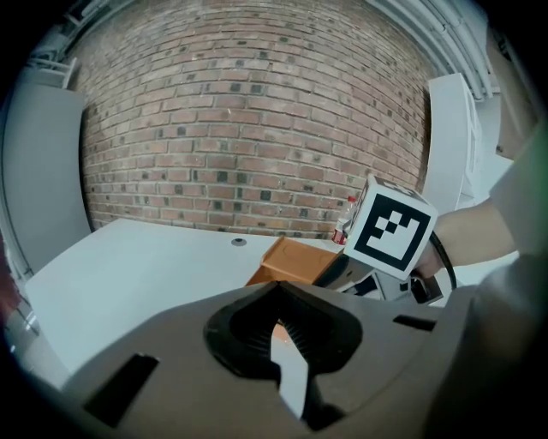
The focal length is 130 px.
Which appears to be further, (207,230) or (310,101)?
(207,230)

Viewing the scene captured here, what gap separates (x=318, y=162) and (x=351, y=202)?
21.2 centimetres

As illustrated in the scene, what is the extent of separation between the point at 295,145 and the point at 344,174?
0.26 meters

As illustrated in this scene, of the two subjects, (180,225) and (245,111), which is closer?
(245,111)

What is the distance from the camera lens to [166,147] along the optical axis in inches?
15.67

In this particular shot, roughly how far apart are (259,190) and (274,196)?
65 mm

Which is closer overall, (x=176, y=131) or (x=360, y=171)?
(x=176, y=131)

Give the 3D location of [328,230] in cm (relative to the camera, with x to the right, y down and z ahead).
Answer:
(26.9, 6.1, 62.4)

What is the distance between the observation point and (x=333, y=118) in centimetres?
43.1

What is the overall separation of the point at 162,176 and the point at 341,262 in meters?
0.69

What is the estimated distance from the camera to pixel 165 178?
0.45m

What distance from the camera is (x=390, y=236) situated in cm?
8.4

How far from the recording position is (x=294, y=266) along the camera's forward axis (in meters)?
0.30

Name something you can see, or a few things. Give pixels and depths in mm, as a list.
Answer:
- container (292, 259): 321 mm

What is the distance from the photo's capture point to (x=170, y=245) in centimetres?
38.6

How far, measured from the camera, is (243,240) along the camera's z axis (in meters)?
0.51

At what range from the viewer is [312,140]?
461mm

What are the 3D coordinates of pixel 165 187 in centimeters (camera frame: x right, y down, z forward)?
(-47.8, -13.5, 45.8)
